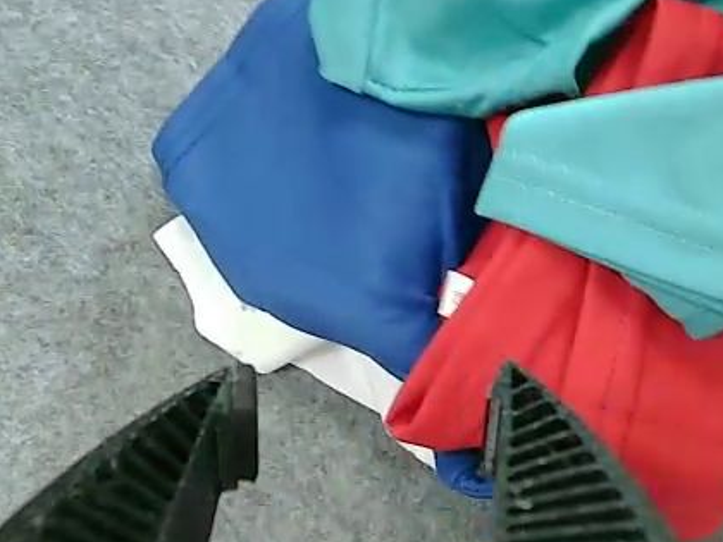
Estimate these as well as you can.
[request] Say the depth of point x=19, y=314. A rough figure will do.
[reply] Looks like 27 centimeters.
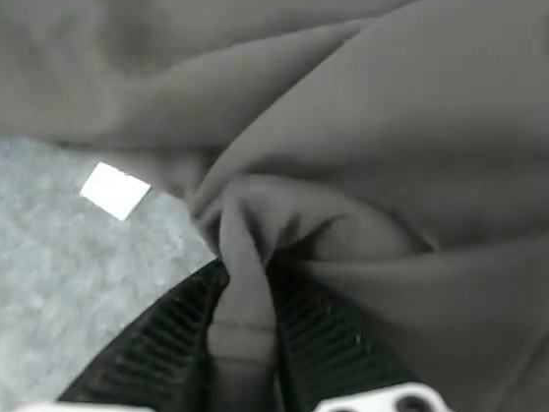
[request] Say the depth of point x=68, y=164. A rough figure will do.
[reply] Looks like 12 centimeters.
